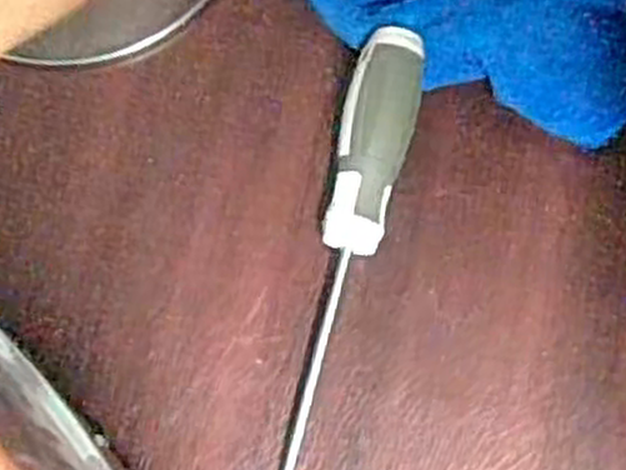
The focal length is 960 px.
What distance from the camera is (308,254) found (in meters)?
0.375

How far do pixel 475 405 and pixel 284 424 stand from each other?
0.235 ft

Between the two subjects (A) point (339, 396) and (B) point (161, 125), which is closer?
(A) point (339, 396)

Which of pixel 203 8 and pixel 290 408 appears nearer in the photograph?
pixel 290 408

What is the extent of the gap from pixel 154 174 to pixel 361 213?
93 millimetres

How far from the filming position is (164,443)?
36.1cm

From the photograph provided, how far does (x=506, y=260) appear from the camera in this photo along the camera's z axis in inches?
14.51

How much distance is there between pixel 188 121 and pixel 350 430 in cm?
14.4

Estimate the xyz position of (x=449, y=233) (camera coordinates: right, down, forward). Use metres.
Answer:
(0.053, -0.001, 0.373)

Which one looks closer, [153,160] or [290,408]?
[290,408]

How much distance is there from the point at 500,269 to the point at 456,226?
0.078 feet

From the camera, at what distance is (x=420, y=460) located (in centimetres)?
34.9

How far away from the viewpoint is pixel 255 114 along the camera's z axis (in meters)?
0.397

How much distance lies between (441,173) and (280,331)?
8.9cm

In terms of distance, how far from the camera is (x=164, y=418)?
1.195 feet

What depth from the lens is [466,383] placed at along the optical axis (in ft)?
1.164

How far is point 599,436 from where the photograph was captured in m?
0.344

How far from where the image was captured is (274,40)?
399 millimetres

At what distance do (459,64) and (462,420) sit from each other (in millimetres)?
140

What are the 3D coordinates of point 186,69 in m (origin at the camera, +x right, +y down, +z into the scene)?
(-0.053, -0.069, 0.405)

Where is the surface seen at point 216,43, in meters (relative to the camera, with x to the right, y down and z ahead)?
(-0.040, -0.080, 0.405)
